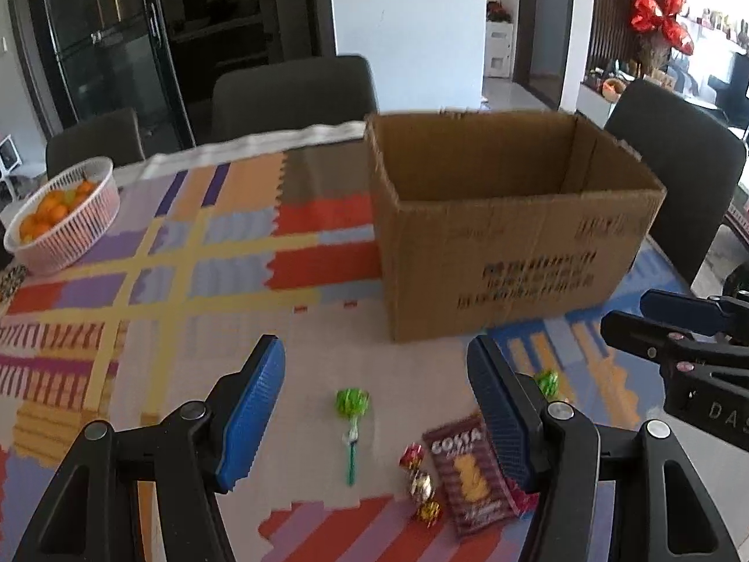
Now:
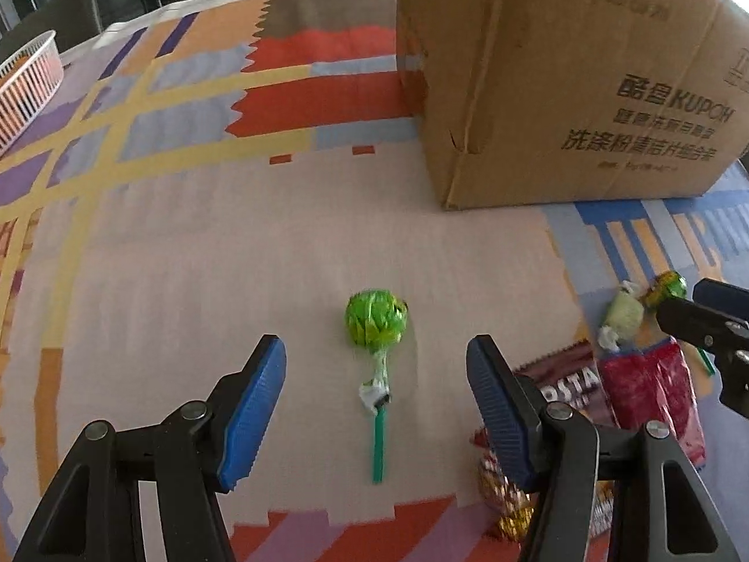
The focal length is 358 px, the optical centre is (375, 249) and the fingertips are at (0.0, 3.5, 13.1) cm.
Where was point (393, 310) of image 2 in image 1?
[360, 396]
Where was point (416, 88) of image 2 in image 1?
[380, 265]
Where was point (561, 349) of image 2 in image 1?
[459, 420]
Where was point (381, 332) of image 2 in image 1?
[354, 408]
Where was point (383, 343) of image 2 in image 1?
[355, 414]
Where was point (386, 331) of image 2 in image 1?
[356, 407]
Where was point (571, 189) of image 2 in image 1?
[480, 323]
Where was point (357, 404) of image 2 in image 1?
[339, 445]
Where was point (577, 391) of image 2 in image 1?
[465, 442]
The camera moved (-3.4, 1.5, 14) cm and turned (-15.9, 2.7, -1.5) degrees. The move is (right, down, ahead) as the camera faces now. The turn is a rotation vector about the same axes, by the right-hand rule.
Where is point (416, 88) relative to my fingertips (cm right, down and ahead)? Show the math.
Same point in image 1: (380, 265)
Lens distortion: too large to triangulate
Depth: about 19.7 cm
Right of the camera: about 2.4 cm
Down from the camera: about -9.6 cm
From the fingertips = (right, down, depth) - fingertips = (2.4, -9.6, 19.7) - (0.0, 3.5, 13.1) = (2.4, -13.1, 6.6) cm
Between the fingers? no
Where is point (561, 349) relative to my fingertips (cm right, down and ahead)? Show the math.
Same point in image 1: (459, 420)
Lens distortion: too large to triangulate
Depth: about 14.7 cm
Right of the camera: about 8.7 cm
Down from the camera: about 4.7 cm
From the fingertips = (right, down, depth) - fingertips = (8.7, 4.7, 14.7) - (0.0, 3.5, 13.1) = (8.7, 1.2, 1.6) cm
Between the fingers? no
